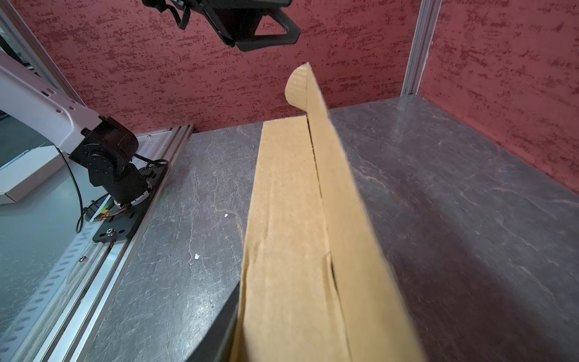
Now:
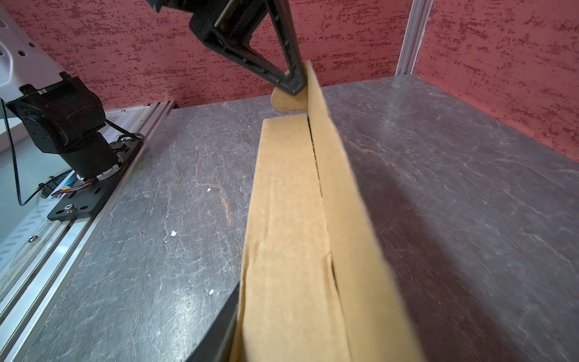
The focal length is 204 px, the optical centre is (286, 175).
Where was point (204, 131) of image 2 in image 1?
[220, 156]
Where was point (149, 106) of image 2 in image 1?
[171, 130]
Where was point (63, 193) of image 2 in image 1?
[104, 217]
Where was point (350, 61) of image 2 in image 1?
[356, 84]
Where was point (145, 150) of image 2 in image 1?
[170, 176]
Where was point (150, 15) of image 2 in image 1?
[174, 53]
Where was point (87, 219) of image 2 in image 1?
[124, 241]
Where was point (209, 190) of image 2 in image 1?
[226, 216]
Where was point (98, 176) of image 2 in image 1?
[132, 202]
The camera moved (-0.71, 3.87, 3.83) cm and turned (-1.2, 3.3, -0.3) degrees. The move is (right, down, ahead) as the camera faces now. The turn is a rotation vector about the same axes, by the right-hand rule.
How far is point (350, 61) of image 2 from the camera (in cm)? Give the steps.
In image 1: (356, 84)
Lens distortion: small, but non-square pixels can throw off triangulation
Estimated depth: about 62.8 cm
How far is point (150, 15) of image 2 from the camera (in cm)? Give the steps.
In image 1: (174, 53)
Lens distortion: small, but non-square pixels can throw off triangulation
Estimated depth: about 49.3 cm
